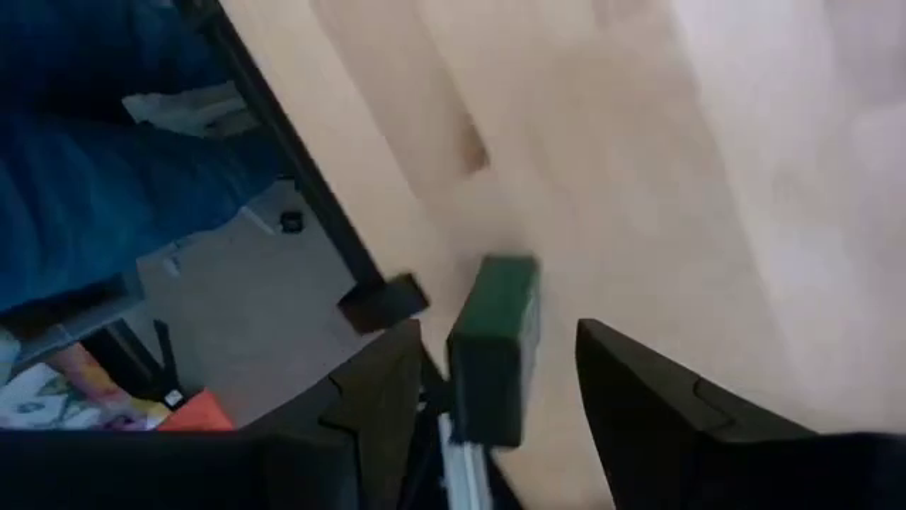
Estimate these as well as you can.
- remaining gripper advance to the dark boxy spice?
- Roughly 6.2cm.
